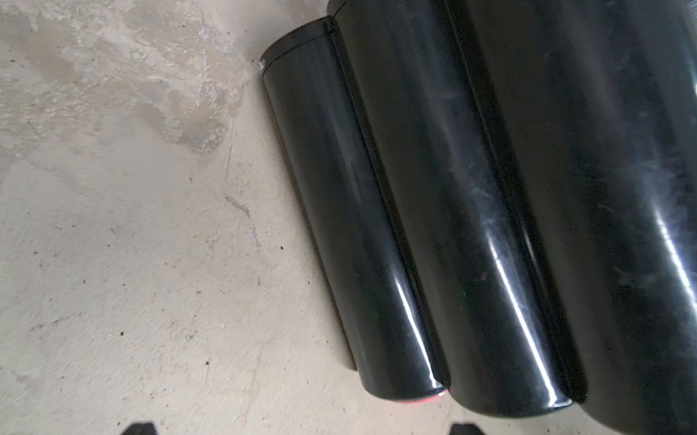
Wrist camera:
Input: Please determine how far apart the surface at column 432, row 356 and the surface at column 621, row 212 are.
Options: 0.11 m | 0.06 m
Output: 0.11 m
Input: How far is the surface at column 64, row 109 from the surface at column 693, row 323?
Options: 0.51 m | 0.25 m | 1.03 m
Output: 0.25 m
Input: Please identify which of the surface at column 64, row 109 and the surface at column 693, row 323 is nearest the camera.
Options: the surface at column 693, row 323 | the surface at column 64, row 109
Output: the surface at column 693, row 323
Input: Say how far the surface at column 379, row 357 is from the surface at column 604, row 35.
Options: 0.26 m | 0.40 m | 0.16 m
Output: 0.16 m
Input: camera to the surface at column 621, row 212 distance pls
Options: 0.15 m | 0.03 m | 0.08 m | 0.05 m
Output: 0.15 m
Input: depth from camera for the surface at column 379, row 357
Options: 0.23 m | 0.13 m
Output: 0.23 m
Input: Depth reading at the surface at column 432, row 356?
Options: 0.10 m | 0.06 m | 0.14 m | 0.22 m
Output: 0.22 m
